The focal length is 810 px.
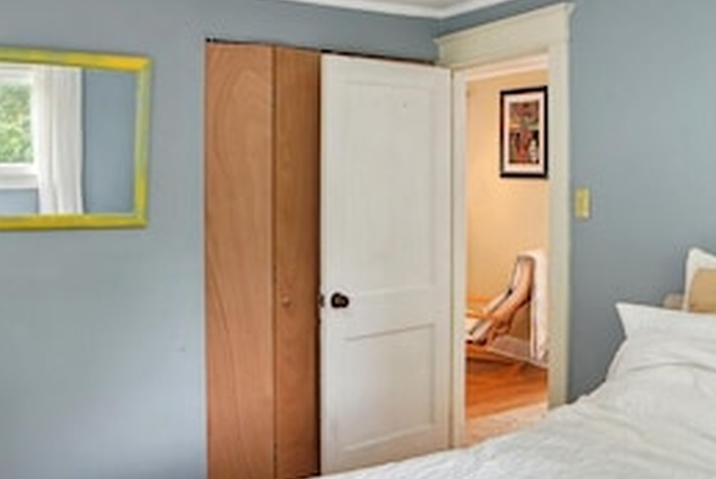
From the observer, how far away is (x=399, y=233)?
151 inches

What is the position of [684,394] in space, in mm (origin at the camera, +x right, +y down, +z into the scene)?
(876, 407, 2177)

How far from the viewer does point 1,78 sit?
314cm

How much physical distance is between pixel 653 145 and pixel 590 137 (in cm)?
30

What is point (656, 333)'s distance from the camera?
2415mm

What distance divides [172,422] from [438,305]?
4.40 ft

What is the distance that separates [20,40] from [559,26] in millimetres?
2182

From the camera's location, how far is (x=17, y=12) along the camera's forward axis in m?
3.16

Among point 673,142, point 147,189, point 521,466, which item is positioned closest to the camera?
point 521,466

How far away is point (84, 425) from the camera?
3423mm

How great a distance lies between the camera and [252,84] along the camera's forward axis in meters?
3.66

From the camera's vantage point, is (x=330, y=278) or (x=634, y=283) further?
(x=330, y=278)

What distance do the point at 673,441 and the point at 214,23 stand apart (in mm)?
2507

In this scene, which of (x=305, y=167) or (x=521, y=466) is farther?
(x=305, y=167)

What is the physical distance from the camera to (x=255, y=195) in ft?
12.2

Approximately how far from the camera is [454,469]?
2.11m

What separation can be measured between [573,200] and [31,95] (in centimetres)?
223

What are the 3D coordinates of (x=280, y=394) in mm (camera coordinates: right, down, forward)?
(-353, 703, 3841)

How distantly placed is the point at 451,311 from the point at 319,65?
54.3 inches

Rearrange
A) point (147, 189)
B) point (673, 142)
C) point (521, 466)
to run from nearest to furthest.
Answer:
point (521, 466), point (673, 142), point (147, 189)

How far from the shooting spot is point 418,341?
3.96 metres

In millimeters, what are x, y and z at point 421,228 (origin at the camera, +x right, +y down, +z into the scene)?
(313, -66, 3908)

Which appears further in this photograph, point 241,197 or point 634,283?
point 241,197
